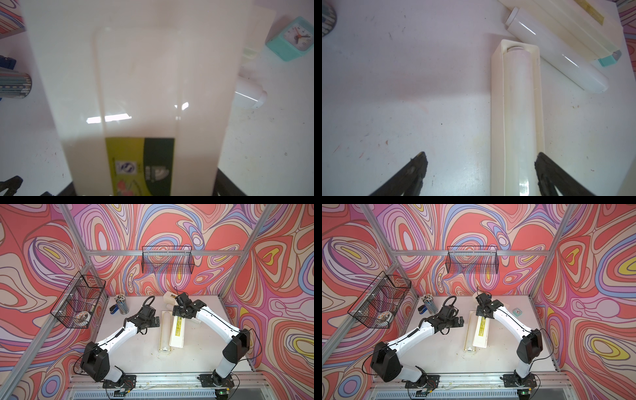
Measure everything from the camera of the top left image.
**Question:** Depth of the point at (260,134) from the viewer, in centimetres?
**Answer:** 25.4 cm

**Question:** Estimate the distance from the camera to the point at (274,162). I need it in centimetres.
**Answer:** 24.6 cm

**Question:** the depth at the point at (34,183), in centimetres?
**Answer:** 33.3 cm

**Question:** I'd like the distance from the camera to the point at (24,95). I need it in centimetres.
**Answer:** 36.6 cm

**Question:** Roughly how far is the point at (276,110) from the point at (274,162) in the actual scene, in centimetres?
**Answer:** 11.0 cm

